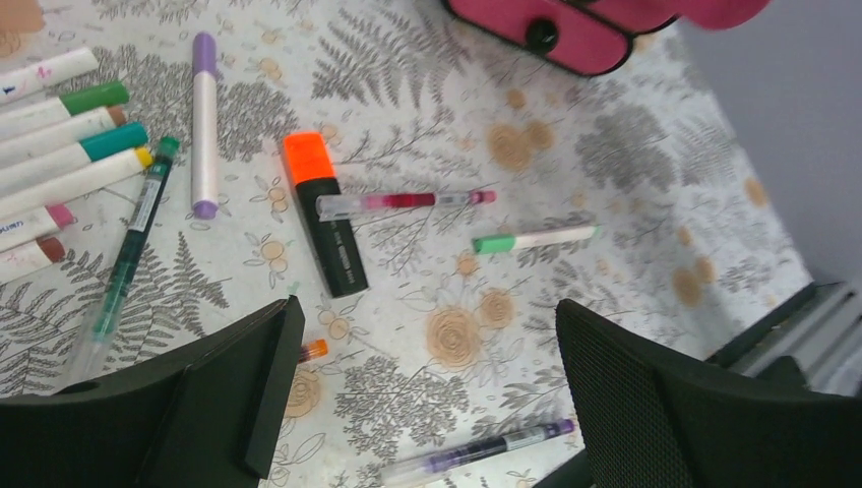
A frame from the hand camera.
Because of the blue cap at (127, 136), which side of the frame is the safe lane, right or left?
right
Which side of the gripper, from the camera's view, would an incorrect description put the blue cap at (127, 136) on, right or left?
right
